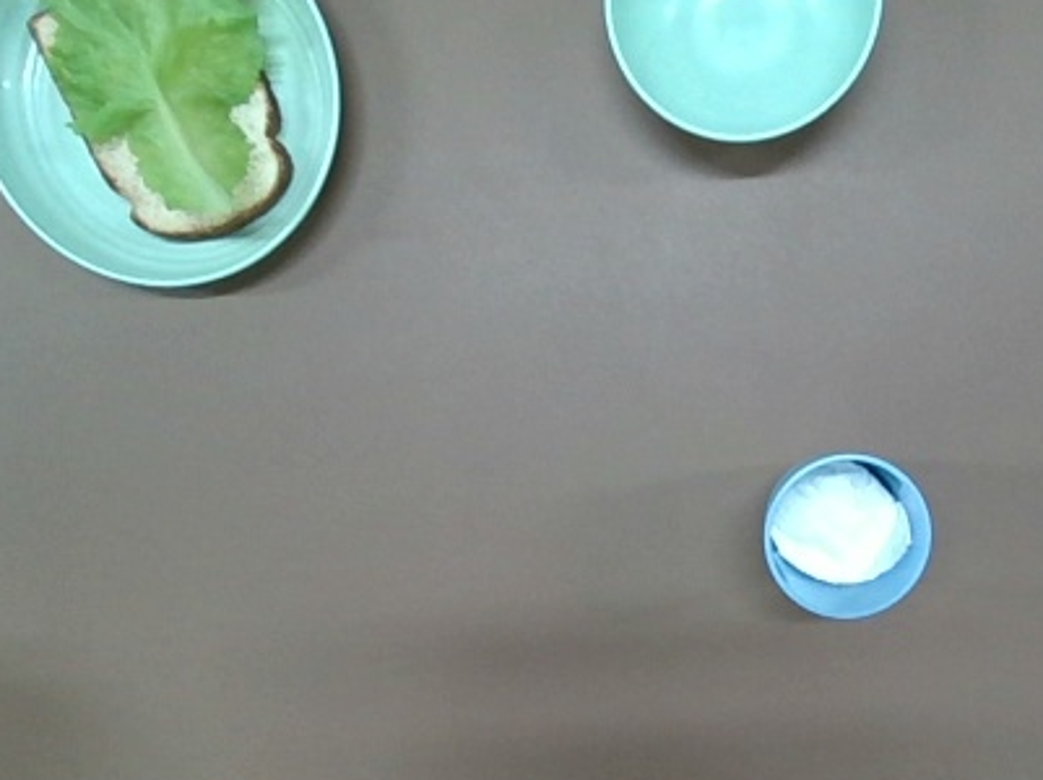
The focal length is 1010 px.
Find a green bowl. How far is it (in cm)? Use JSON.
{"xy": [739, 6], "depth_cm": 53.2}
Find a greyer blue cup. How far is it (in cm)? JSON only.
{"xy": [877, 594], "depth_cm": 55.1}
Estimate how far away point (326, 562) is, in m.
0.596
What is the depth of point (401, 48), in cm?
55.0
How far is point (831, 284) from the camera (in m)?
0.561
